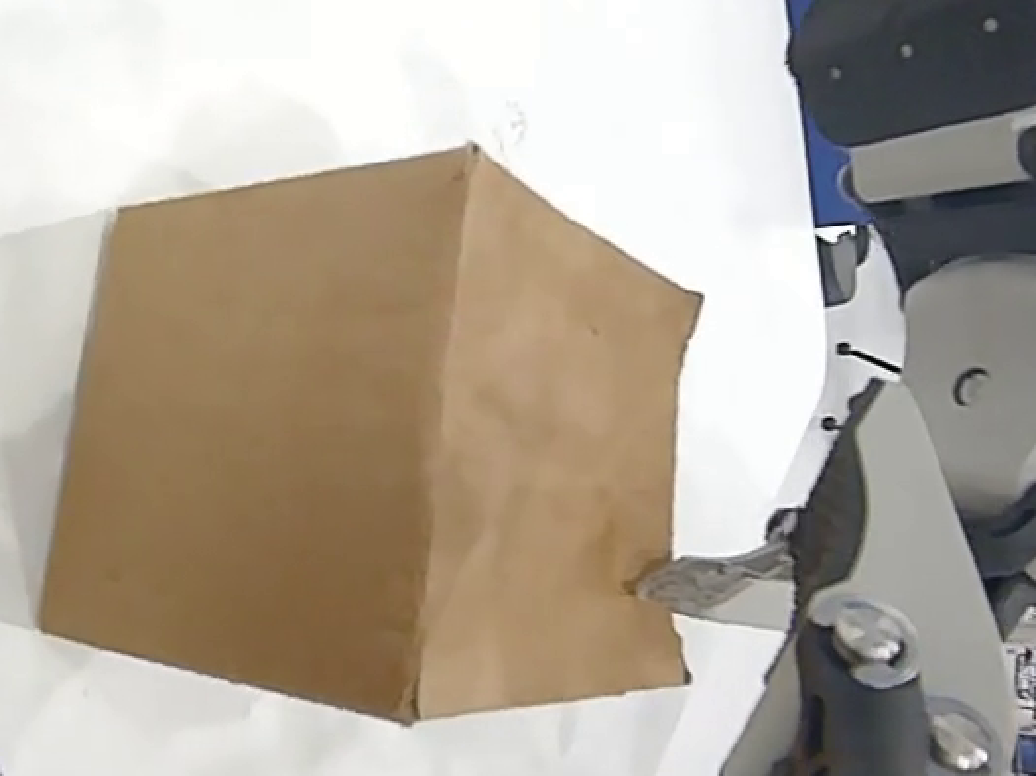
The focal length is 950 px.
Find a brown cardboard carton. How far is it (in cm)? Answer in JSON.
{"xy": [371, 440], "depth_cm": 13.1}
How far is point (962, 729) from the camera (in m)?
0.083
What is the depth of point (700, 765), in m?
0.454
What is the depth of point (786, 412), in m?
0.595
